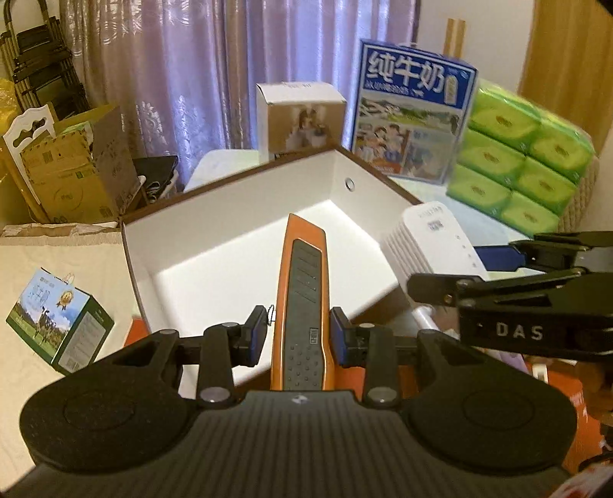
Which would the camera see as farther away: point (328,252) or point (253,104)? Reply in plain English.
My answer is point (253,104).
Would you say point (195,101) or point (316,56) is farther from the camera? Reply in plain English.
Point (195,101) is deeper.
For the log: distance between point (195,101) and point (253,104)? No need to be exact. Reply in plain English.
Somewhere around 316 millimetres.
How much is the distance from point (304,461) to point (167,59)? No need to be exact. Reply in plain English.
Just about 1592 millimetres.
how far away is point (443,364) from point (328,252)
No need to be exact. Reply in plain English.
Roughly 362 millimetres in a straight line.
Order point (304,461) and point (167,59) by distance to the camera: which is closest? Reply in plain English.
That's point (304,461).
